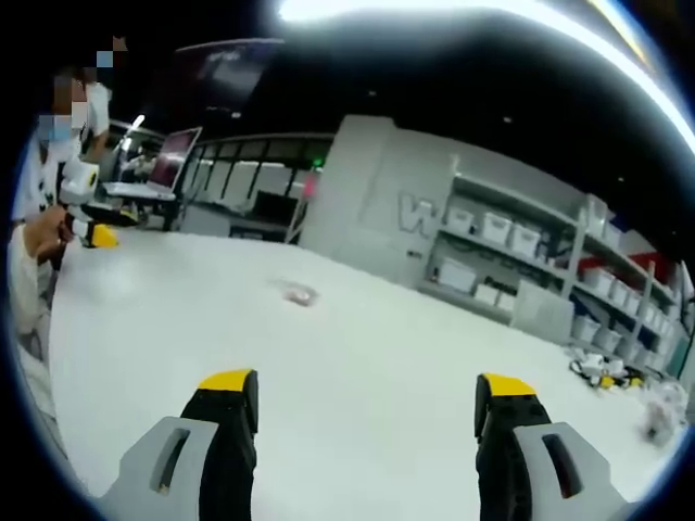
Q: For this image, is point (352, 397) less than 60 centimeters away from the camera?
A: yes
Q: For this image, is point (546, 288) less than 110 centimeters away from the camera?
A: no
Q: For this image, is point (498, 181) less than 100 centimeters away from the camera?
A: no
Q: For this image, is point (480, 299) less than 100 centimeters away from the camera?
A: no
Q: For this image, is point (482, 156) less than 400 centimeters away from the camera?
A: yes
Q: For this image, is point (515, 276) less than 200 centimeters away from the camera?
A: no
